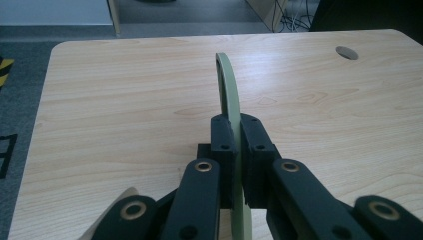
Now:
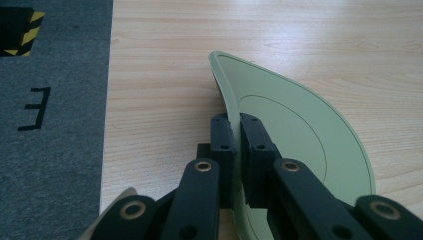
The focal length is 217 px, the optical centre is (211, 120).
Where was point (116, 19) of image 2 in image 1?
[42, 103]
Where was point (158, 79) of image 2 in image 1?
[71, 158]
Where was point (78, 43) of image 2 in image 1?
hidden
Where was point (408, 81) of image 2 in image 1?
[296, 132]
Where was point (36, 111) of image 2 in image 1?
[1, 160]
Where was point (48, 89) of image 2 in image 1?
[15, 136]
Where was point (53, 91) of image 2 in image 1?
[20, 138]
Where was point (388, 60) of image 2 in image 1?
[283, 113]
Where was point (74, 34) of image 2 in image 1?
[43, 78]
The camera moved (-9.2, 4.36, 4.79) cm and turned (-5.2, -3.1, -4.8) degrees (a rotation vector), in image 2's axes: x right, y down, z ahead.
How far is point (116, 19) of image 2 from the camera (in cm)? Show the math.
In image 1: (42, 103)
Lens distortion: small
Without the rotation = (42, 103) rotated by (5.2, 3.1, 4.8) degrees = (61, 71)
Shift in x = 61 - 116 = -55 px
Pixels from centre = 61 - 211 = -150 px
Depth = (focal length * move right - pixels from centre * move ahead) / shift = (217 * (-9.2) - (-150) * 4.79) / (-55) = (-1996.4 - (-718.5)) / (-55) = -1277.9 / (-55) = 23.2 cm
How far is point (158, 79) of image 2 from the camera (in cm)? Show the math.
In image 1: (71, 158)
Lens distortion: small
Without the rotation = (71, 158) rotated by (5.2, 3.1, 4.8) degrees = (86, 126)
Shift in x = 86 - 158 = -72 px
Pixels from centre = 86 - 211 = -125 px
Depth = (focal length * move right - pixels from centre * move ahead) / shift = (217 * (-9.2) - (-125) * 4.79) / (-72) = (-1996.4 - (-598.75)) / (-72) = -1397.65 / (-72) = 19.4 cm
